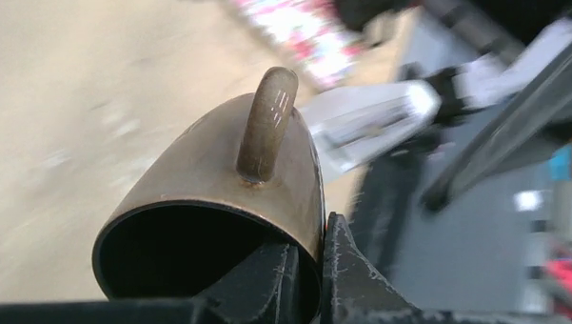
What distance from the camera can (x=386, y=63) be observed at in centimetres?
70.1

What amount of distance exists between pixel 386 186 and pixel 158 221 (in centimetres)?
53.6

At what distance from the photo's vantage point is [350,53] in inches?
25.54

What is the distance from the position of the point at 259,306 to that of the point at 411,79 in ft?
2.352

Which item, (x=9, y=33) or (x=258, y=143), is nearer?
(x=258, y=143)

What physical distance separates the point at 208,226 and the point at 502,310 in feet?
2.569

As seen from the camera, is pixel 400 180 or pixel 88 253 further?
pixel 400 180

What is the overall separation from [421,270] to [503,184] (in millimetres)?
332

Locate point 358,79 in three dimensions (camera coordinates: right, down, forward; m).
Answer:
(0.119, -0.134, 0.654)

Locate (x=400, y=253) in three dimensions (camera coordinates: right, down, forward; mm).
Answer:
(181, 143, 629)

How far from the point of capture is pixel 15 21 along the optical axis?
16.44 inches

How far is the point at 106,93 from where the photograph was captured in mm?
449

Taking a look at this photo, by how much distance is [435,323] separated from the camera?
31 mm

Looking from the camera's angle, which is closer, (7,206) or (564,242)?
(7,206)

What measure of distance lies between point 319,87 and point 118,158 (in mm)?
295

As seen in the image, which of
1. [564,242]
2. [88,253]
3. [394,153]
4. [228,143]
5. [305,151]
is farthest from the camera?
[564,242]

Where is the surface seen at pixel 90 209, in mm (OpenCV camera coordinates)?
(-187, 45, 423)

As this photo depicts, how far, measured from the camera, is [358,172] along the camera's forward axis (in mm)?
619

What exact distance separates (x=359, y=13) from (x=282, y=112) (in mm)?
577

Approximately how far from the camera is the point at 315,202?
13.4cm

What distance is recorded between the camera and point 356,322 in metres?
0.033

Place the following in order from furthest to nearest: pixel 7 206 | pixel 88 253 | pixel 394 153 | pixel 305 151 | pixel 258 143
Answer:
1. pixel 394 153
2. pixel 88 253
3. pixel 7 206
4. pixel 305 151
5. pixel 258 143

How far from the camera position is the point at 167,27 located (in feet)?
1.632
